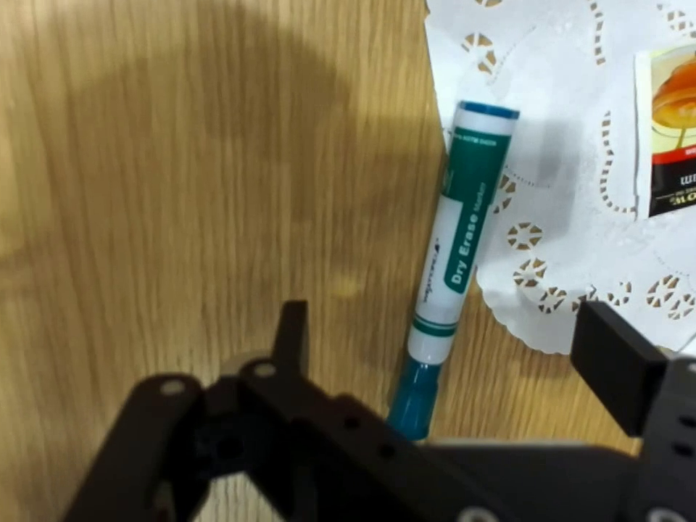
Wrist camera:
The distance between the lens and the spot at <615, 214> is 19.6 cm.
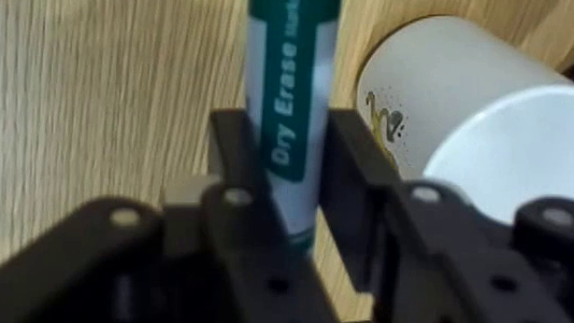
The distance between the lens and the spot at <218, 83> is 38.6 cm.
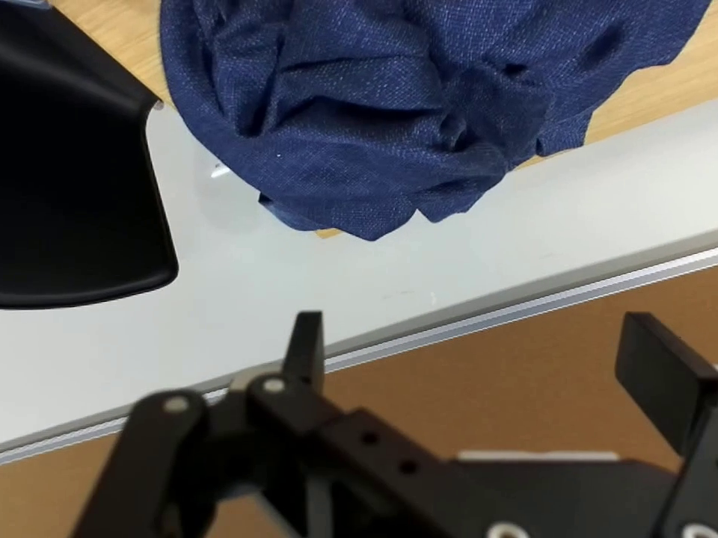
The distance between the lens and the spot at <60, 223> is 72.8 cm.
